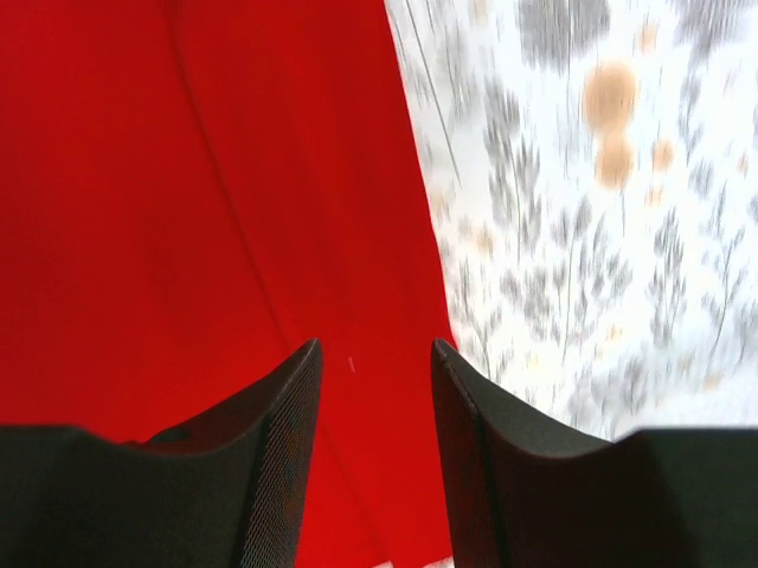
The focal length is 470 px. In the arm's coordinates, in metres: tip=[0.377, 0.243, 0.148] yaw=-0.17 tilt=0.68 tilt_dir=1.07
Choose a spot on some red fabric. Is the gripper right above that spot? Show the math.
Red fabric: at (214, 204)
Spot straight below the gripper: (322, 273)
Gap right in the picture ≈ -0.057 m
Gap up in the picture ≈ 0.040 m
Picture right, in the arm's axes = (cos(yaw), sin(yaw)) = (cos(-0.17), sin(-0.17)) = (0.986, -0.169)
Picture up, in the arm's axes = (-sin(yaw), cos(yaw)) = (0.169, 0.986)
Move = gap right × picture right + gap up × picture up = -0.057 × (0.986, -0.169) + 0.040 × (0.169, 0.986) = (-0.049, 0.049) m
Goal = tip + move = (0.377, 0.243) + (-0.049, 0.049) = (0.328, 0.292) m
Distance to move = √((-0.049)² + 0.049²) = 0.069 m
Lined up (within 0.02 m)? 0.069 ≥ 0.02, so no
